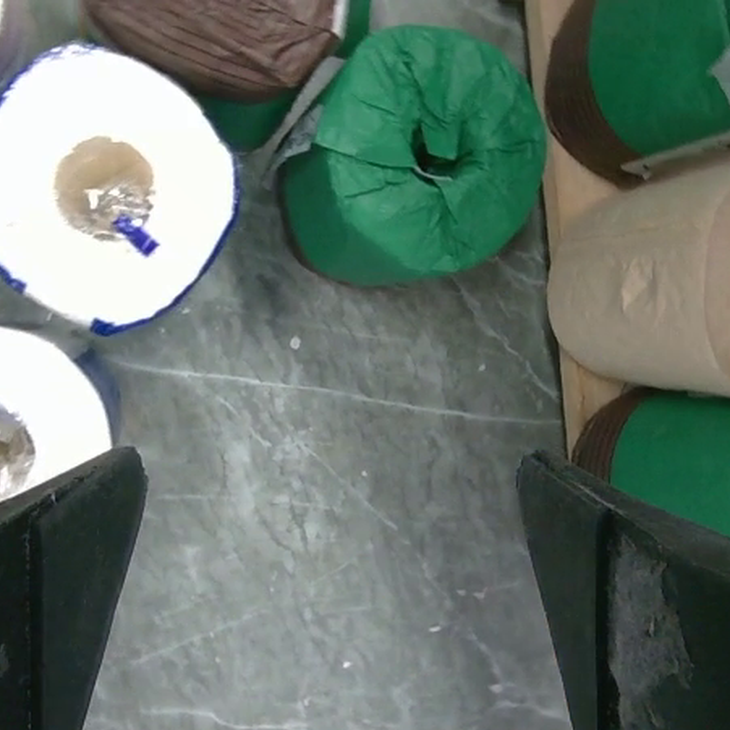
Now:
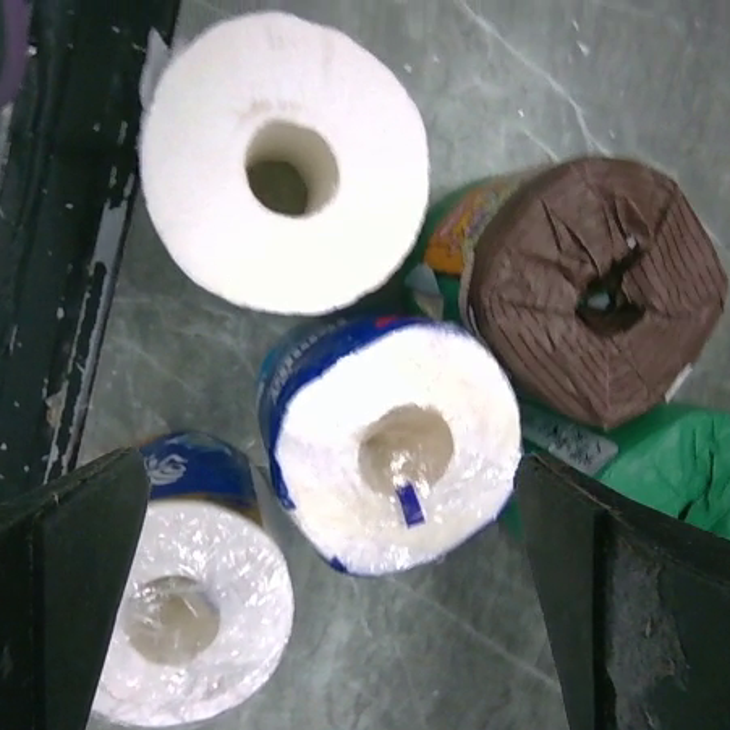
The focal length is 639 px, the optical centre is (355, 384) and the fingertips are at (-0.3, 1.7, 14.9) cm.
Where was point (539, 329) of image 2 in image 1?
[155, 7]
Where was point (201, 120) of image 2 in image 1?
out of view
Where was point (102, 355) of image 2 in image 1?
out of view
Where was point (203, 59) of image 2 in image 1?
out of view
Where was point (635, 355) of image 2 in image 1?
[278, 1]
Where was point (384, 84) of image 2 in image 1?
out of view
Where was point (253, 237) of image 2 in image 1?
out of view
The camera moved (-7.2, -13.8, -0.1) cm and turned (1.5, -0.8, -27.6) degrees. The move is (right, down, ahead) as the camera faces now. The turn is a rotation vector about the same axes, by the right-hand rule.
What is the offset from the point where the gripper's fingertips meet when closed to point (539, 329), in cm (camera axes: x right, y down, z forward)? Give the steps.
Same point in image 1: (155, 7)
Lens distortion: small
Without the rotation = (155, 7) rotated by (-1.5, 0.8, 27.6) degrees = (357, -17)
Disparity in y = -17 − 329 = -346 px
Pixels from centre = -17 − 384 = -401 px
Depth = (focal length × move down − pixels from centre × move ahead) ÷ disparity = (639 × (-13.8) − (-401) × (-0.1)) ÷ (-346) = (-8818.2 − 40.1) ÷ (-346) = -8858.3 ÷ (-346) = 25.6 cm
Right of the camera = (x − centre x) × depth ÷ focal length = (539 − 355) × 25.6 ÷ 639 = 7.4 cm
Down from the camera = (y − centre y) × depth ÷ focal length = (329 − 384) × 25.6 ÷ 639 = -2.2 cm
Offset = (right, down, depth) − fingertips = (7.4, -2.2, 25.6) − (-0.3, 1.7, 14.9) = (7.7, -3.9, 10.7) cm
Between the fingers? no
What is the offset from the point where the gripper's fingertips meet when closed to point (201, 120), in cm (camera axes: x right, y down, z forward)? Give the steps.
Same point in image 1: out of view, so can't triangulate
Depth by eye ≈ 22.9 cm
Right of the camera = (x − centre x) × depth ÷ focal length = (201 − 355) × 22.9 ÷ 639 = -5.5 cm
Down from the camera = (y − centre y) × depth ÷ focal length = (120 − 384) × 22.9 ÷ 639 = -9.5 cm
Offset = (right, down, depth) − fingertips = (-5.5, -9.5, 22.9) − (-0.3, 1.7, 14.9) = (-5.2, -11.2, 8.0) cm
Between the fingers? no
